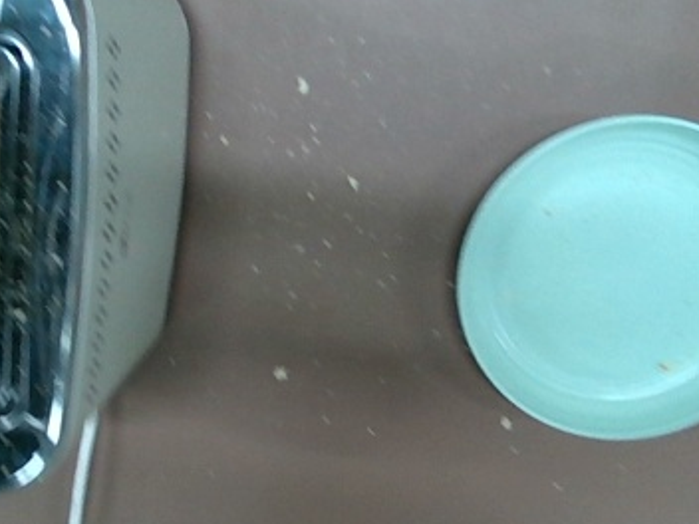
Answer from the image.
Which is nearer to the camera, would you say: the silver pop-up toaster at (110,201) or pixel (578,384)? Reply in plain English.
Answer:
Of the two, the silver pop-up toaster at (110,201) and pixel (578,384), the one nearest the camera is the silver pop-up toaster at (110,201).
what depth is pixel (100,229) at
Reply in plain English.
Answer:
The range from the camera to pixel (100,229) is 0.323 m.
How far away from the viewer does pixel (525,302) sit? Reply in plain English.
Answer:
From the lens, pixel (525,302) is about 0.481 m away.
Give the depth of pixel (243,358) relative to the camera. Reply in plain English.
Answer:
The scene depth at pixel (243,358) is 0.503 m.
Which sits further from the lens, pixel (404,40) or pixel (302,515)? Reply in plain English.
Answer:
For pixel (302,515) versus pixel (404,40), the deeper object is pixel (302,515).
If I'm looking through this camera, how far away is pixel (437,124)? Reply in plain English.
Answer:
Pixel (437,124) lies at roughly 0.461 m from the camera.
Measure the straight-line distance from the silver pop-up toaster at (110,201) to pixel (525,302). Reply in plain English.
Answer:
The actual distance between the silver pop-up toaster at (110,201) and pixel (525,302) is close to 0.266 m.
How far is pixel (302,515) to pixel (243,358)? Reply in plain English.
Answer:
distance from pixel (302,515) to pixel (243,358) is roughly 0.121 m
